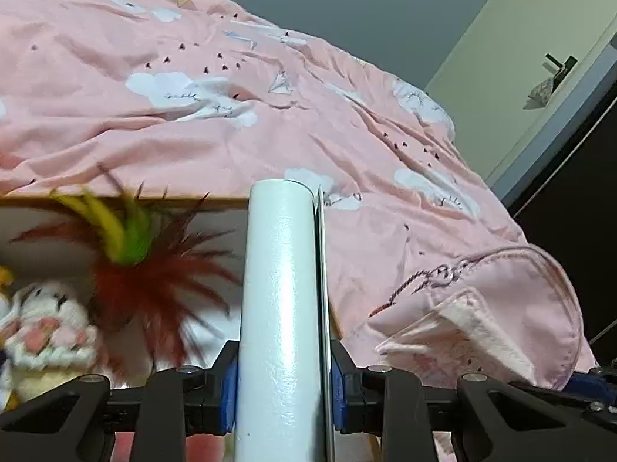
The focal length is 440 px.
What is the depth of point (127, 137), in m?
0.482
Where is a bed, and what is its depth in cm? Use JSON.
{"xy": [108, 102], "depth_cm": 51.5}
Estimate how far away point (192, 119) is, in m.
0.588
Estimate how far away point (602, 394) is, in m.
0.157
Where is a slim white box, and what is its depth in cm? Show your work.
Pixel: (281, 325)
Endpoints: (240, 325), (329, 325)
Size in pixels = 329 - 240 = 89 px
Physical size ~ 2.6 cm
Distance = focal length * physical size / size in pixels = 440 * 2.6 / 89 = 12.9 cm
